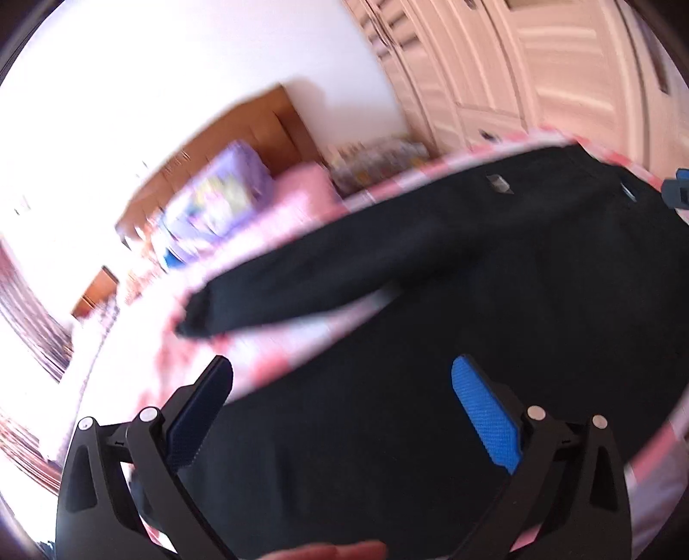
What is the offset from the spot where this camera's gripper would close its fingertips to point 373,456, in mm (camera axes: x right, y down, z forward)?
(26, 109, 58)

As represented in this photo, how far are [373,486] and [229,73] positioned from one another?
77.67 inches

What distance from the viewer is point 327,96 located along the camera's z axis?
1385mm

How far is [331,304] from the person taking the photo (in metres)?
0.339

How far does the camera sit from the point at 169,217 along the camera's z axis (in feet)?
3.713

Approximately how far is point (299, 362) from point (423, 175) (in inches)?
16.19

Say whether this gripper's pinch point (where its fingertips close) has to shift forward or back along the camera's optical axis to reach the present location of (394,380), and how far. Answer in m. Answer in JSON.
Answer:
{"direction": "forward", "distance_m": 0.101}

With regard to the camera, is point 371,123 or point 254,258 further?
point 371,123

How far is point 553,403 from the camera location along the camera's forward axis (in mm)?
143

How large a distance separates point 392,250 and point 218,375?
260 mm

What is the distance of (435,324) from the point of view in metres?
0.250

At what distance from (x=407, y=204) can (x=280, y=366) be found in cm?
30.8

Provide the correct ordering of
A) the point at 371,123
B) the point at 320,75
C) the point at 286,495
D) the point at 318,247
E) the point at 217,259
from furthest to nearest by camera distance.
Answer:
the point at 371,123 > the point at 320,75 > the point at 217,259 > the point at 318,247 > the point at 286,495

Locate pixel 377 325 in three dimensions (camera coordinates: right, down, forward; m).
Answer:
(0.036, 0.043, 0.284)

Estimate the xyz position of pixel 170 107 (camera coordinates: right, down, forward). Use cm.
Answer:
(-118.1, -121.6, 121.5)

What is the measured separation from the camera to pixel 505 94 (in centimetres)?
50.1

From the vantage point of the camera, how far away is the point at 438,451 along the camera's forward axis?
16.8cm

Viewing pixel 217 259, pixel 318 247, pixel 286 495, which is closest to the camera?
pixel 286 495

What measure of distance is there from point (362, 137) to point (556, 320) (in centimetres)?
173.3

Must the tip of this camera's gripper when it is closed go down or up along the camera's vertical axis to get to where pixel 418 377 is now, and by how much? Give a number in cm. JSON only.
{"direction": "down", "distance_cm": 4.8}

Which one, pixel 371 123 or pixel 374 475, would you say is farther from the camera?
pixel 371 123

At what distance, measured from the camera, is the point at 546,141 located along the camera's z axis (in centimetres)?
38.3

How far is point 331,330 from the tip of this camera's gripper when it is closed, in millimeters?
183

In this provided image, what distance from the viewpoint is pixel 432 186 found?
1.356 ft

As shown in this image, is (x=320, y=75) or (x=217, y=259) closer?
(x=217, y=259)

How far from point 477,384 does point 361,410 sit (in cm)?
16.1

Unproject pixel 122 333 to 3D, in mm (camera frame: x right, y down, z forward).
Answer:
(-1205, 264, 1061)
